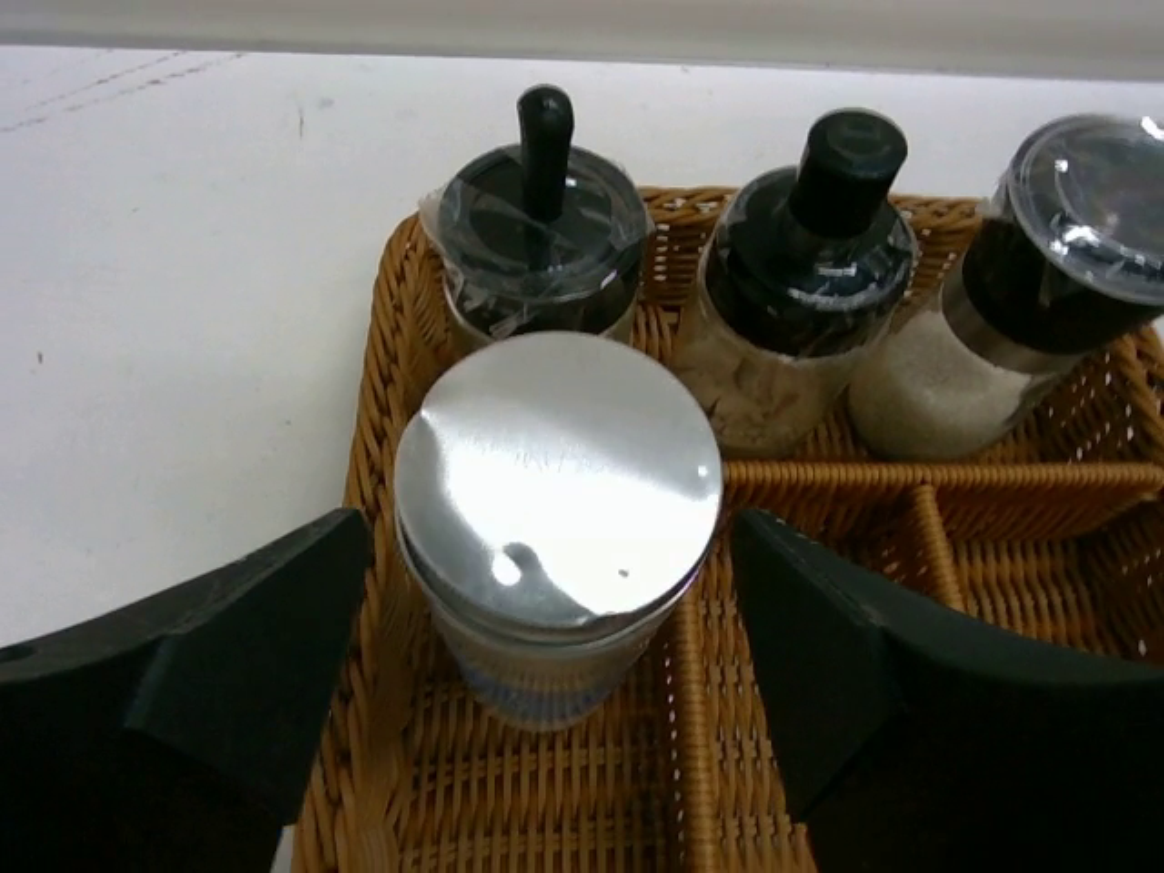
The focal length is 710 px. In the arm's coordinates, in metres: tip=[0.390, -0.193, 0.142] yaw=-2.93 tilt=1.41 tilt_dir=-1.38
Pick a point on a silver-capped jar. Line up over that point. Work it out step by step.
Silver-capped jar: pixel (555, 519)
Going straight down, the gripper lands at: (546, 525)
Offset right in the picture ≈ 0.001 m
Offset up in the picture ≈ -0.011 m
Picture right, in the arm's axes = (cos(yaw), sin(yaw)) = (cos(-2.93), sin(-2.93)) = (-0.978, -0.210)
Picture up, in the arm's axes = (-sin(yaw), cos(yaw)) = (0.210, -0.978)
Move = offset right × picture right + offset up × picture up = 0.001 × (-0.978, -0.210) + (-0.011) × (0.210, -0.978) = (-0.003, 0.011) m
New position = tip + move = (0.390, -0.193) + (-0.003, 0.011) = (0.387, -0.182) m
Length of the move = √((-0.003)² + 0.011²) = 0.011 m
Lined up to begin with (within 0.02 m)? 0.011 < 0.02, so yes
